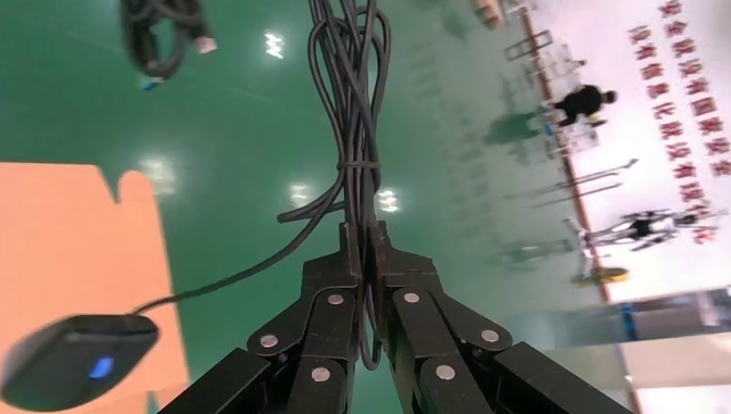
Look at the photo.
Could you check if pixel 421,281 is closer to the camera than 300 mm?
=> yes
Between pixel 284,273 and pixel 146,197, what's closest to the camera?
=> pixel 146,197
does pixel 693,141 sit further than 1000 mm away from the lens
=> yes
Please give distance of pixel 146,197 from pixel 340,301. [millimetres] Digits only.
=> 554
